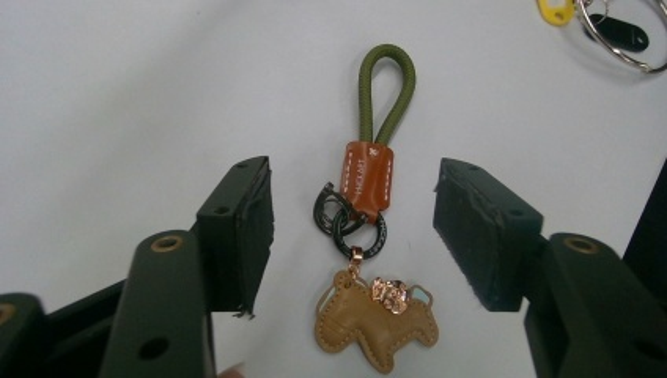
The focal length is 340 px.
Input: Which is further into the scene, the keychain located at x=365, y=237 or the surface at x=68, y=329?
Output: The keychain located at x=365, y=237.
Input: Which is further into the scene, the surface at x=656, y=194 or the surface at x=92, y=232?
Output: The surface at x=656, y=194.
Input: Which is further into the scene, the surface at x=57, y=24 or the surface at x=334, y=284?
Output: The surface at x=57, y=24.
